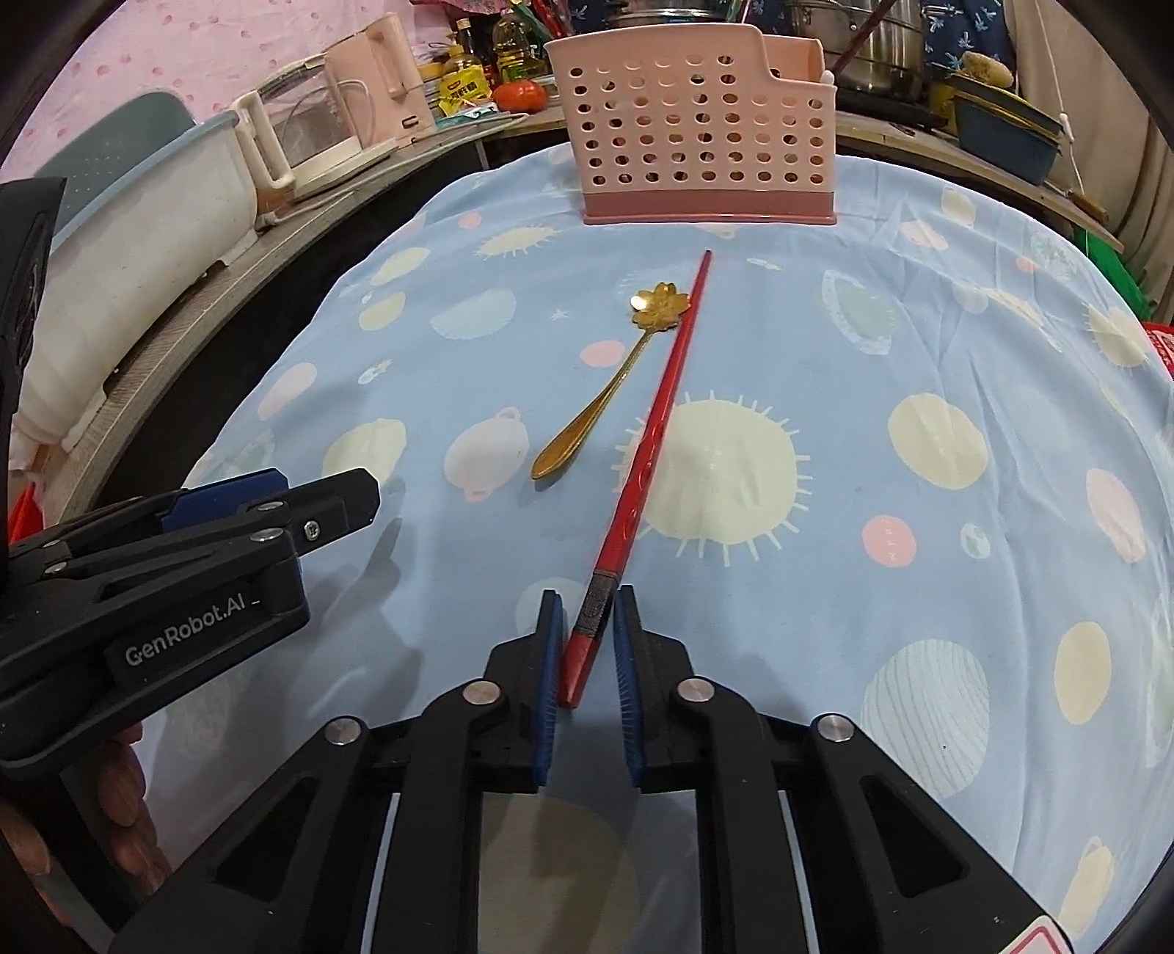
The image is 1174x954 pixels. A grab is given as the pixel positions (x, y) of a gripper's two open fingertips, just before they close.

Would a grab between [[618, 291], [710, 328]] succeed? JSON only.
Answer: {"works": false, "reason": "slips"}

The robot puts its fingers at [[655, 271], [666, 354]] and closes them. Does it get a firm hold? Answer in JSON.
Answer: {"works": false, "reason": "slips"}

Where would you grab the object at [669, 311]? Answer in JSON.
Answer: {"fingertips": [[602, 320], [717, 297]]}

